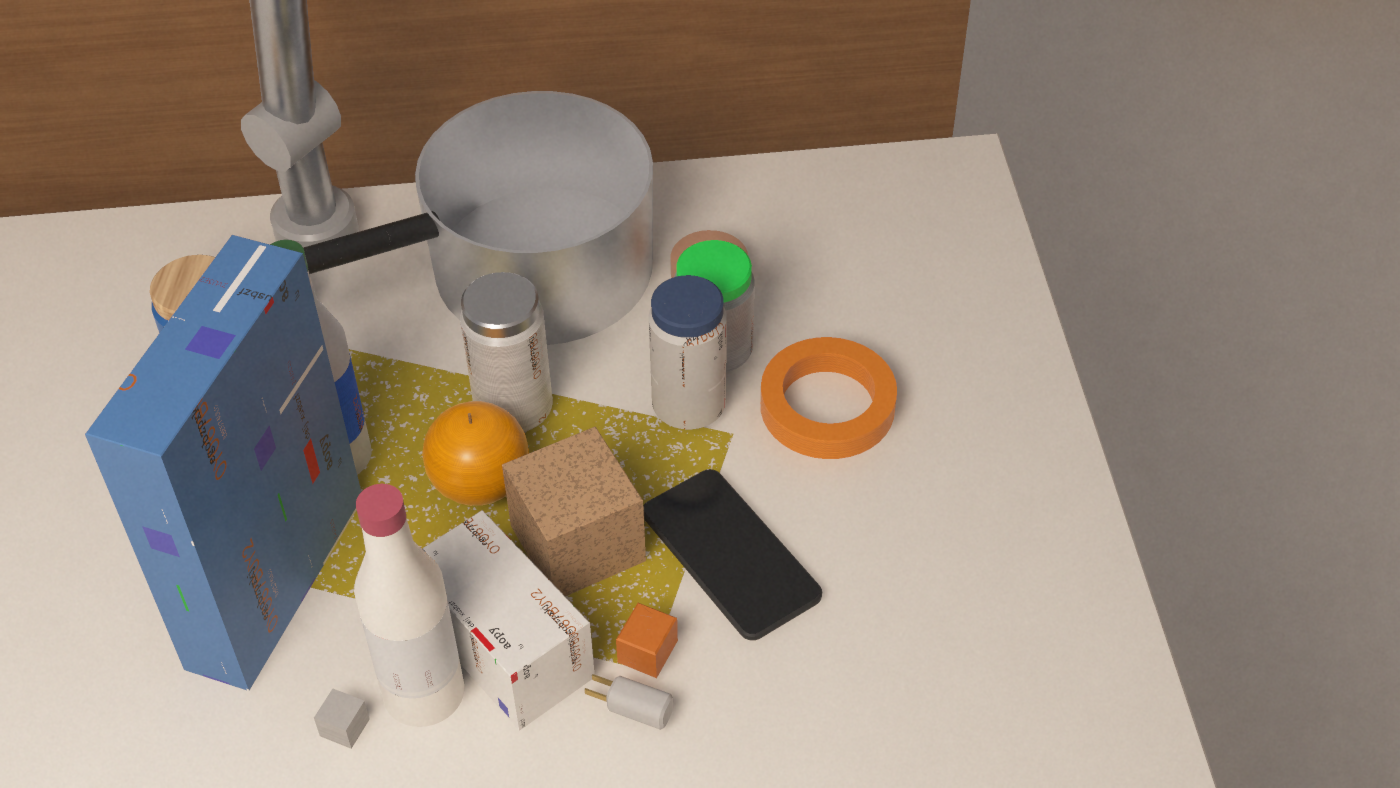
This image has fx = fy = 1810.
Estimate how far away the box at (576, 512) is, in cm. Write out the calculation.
Physical size ≈ 11.1 cm
Edge pixels: (547, 446), (605, 578)
Size in the image = √((605 - 547)² + (578 - 446)²) = 144 px
Depth = focal length × physical size / size in the image = 1810 × 11.1 / 144 = 139.5 cm
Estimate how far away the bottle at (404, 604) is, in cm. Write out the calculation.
Physical size ≈ 5.7 cm
Edge pixels: (360, 615), (445, 594)
Size in the image = √((445 - 360)² + (615 - 594)²) = 88 px
Depth = focal length × physical size / size in the image = 1810 × 5.7 / 88 = 117.2 cm
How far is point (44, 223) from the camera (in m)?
1.650
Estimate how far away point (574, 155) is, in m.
1.636
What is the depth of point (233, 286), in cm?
121.0
